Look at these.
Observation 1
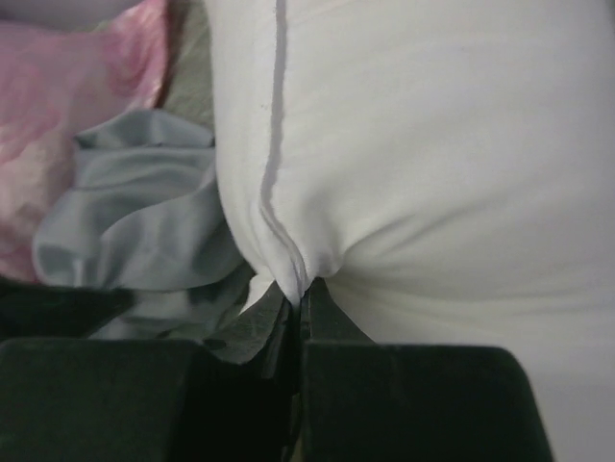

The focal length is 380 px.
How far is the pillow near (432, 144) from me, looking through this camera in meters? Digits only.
0.170
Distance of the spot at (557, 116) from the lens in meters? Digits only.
0.169
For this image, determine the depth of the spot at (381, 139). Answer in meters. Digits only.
0.170
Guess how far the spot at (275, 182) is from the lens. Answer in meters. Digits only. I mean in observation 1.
0.165
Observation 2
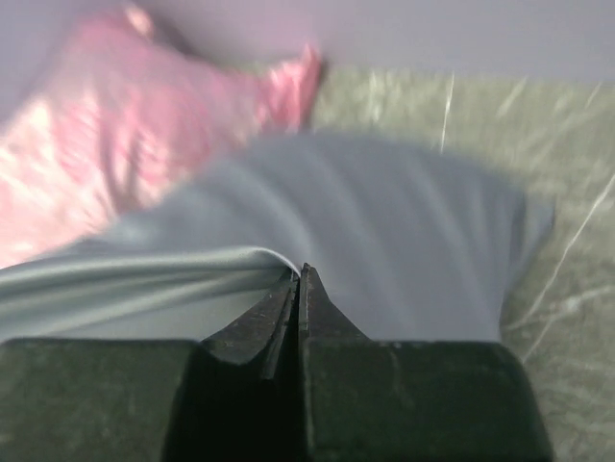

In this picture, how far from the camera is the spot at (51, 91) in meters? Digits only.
0.545
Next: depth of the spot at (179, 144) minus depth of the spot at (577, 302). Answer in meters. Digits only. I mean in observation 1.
0.321
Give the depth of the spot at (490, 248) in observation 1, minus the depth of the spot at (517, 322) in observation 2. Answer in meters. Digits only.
-0.233
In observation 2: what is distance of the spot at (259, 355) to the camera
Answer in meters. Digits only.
0.066
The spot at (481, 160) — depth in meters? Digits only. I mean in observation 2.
0.477
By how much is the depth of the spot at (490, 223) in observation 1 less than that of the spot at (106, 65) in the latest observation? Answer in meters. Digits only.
0.374
